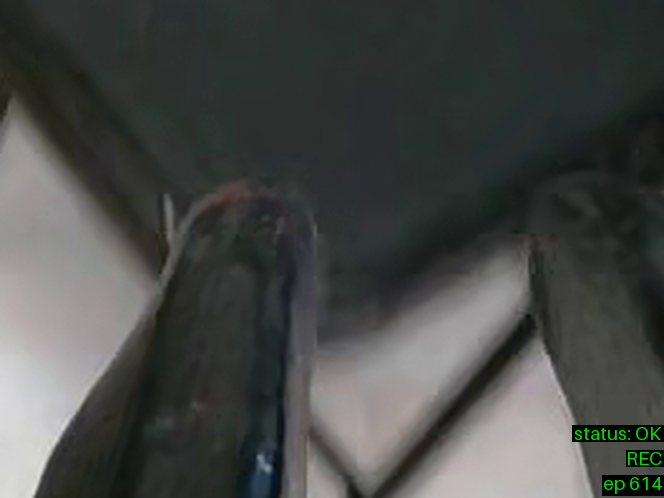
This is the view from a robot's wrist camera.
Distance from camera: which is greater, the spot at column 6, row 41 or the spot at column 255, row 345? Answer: spot at column 6, row 41
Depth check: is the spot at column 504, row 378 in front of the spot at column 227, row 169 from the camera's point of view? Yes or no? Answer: no
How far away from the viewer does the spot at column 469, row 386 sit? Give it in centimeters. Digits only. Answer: 52.2
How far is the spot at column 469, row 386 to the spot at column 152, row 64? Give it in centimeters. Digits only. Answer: 22.4
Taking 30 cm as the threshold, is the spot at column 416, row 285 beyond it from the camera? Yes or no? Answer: yes
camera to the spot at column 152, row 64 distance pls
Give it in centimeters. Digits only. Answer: 45.8
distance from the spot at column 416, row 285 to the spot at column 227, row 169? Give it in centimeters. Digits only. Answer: 9.3
